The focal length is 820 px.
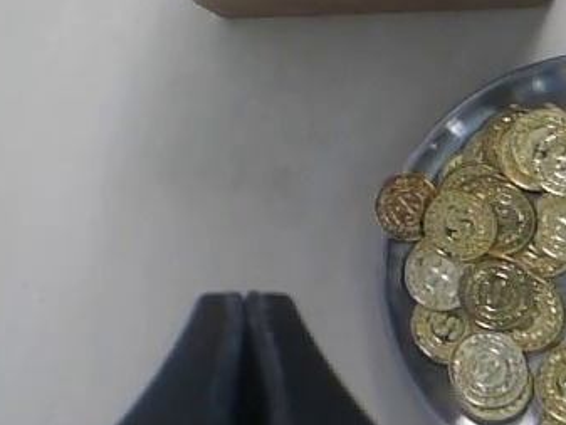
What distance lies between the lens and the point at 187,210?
48.7 centimetres

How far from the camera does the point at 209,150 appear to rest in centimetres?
48.8

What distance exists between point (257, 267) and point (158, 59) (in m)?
0.153

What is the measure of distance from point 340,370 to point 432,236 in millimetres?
84

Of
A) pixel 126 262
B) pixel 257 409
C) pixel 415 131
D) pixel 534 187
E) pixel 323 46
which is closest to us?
pixel 257 409

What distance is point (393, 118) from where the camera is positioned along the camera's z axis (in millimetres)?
440

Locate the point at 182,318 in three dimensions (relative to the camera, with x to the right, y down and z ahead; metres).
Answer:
(-0.058, 0.060, 0.476)

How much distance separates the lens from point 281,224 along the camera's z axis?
45.9 centimetres

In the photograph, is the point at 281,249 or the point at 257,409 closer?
the point at 257,409

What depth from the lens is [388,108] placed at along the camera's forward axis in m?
0.442

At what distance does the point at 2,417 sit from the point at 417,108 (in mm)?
315

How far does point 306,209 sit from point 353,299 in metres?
0.056

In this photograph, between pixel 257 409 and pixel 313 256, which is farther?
pixel 313 256

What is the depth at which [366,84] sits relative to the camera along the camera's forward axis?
450mm

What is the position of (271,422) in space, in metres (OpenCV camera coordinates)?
(-0.001, 0.021, 0.086)

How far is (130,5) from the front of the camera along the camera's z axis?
534mm

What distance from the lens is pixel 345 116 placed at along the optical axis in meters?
0.453

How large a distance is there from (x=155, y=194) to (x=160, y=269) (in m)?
0.046

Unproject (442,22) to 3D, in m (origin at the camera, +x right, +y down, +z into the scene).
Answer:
(0.085, -0.101, 0.437)

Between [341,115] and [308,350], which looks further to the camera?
[341,115]

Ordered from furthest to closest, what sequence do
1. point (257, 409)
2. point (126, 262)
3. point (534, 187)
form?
point (126, 262)
point (534, 187)
point (257, 409)

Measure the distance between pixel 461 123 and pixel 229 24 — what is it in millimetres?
164

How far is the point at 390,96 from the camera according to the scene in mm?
443
